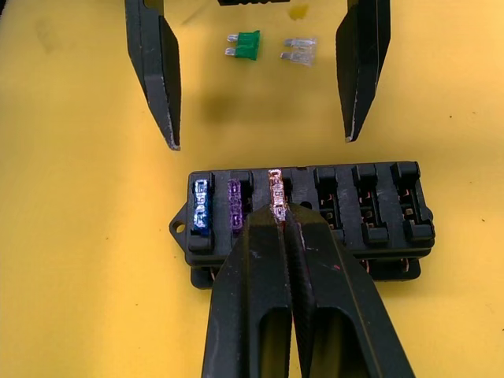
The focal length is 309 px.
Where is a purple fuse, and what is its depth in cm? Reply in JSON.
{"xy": [235, 207], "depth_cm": 11.5}
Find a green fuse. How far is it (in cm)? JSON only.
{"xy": [247, 46], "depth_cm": 17.1}
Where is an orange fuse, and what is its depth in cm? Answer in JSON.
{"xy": [275, 189], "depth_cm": 11.2}
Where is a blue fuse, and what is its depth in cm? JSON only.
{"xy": [201, 212], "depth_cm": 11.3}
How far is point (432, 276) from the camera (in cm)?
13.1
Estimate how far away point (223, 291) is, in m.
0.064
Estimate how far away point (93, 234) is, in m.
0.137
